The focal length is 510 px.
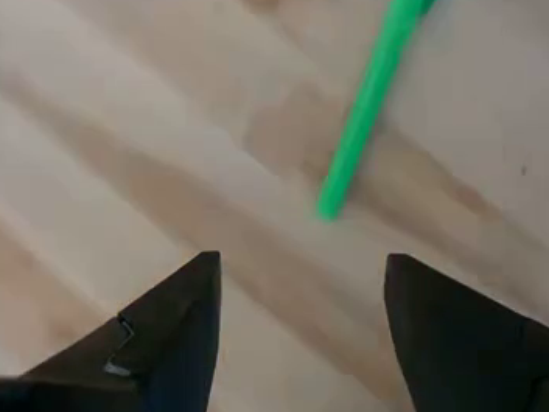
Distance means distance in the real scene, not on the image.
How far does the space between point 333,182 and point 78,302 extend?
117mm

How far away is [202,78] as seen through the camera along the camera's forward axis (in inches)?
7.68

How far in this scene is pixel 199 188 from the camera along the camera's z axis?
0.201m

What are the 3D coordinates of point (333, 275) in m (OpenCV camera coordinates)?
(0.023, 0.028, 0.203)

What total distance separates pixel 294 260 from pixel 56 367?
0.147 m

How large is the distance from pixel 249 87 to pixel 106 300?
105 mm

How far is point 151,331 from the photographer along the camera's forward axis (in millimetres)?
70

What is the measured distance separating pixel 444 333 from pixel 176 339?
4.1 centimetres

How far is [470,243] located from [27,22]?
0.644ft

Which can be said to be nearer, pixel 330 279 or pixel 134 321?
pixel 134 321

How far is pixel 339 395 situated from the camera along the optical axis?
210mm

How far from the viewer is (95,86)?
197mm

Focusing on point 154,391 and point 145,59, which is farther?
point 145,59

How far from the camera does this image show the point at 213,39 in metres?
0.193

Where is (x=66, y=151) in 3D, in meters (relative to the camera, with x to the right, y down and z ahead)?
(-0.085, -0.022, 0.201)

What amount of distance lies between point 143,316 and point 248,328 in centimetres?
13.7

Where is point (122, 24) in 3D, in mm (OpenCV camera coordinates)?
(-60, -72, 194)

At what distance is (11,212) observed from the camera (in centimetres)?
20.5

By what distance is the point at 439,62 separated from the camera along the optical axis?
19.1 cm

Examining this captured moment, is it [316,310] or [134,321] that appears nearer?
[134,321]

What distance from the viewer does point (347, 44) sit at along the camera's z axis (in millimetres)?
191
